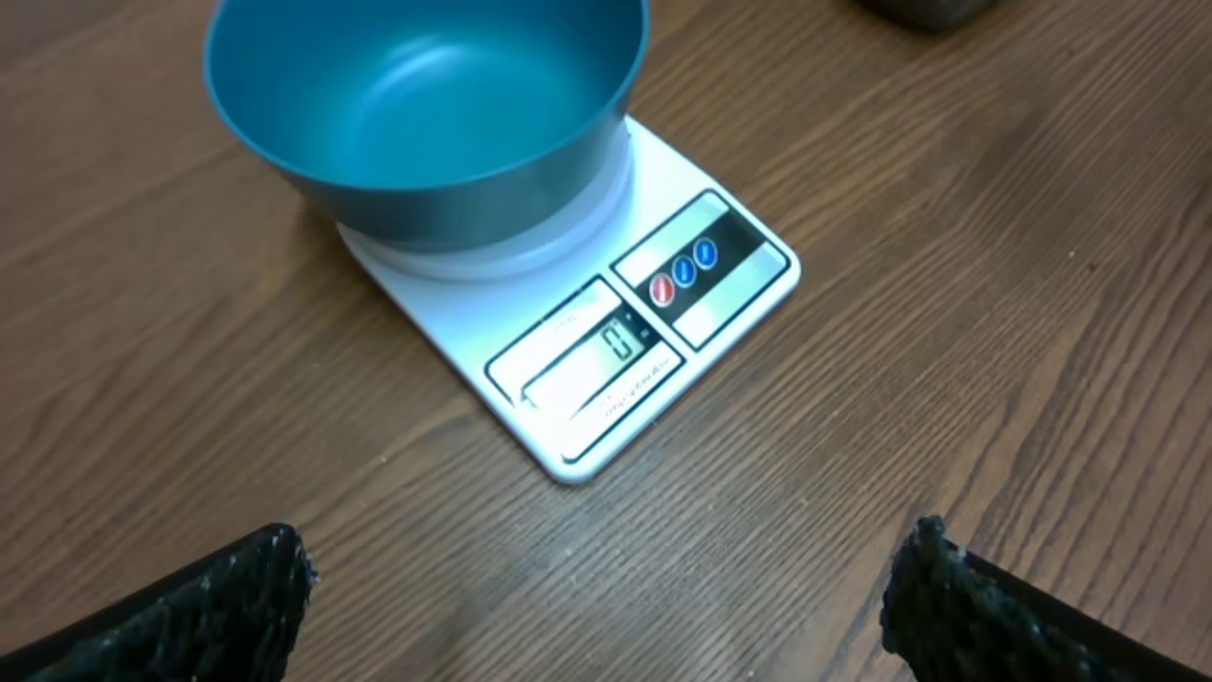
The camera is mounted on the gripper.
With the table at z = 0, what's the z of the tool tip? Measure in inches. 6.0 inches
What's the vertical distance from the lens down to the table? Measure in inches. 10.0 inches
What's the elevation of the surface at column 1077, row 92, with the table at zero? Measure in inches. 0.0 inches
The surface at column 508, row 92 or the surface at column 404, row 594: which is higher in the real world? the surface at column 508, row 92
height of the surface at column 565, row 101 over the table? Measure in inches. 1.7 inches
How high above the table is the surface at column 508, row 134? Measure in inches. 1.6 inches
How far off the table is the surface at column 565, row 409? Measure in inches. 0.7 inches
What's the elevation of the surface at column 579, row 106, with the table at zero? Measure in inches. 1.8 inches
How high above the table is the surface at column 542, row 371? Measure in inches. 0.8 inches
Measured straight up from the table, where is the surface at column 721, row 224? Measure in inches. 0.8 inches
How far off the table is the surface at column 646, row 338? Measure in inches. 0.7 inches
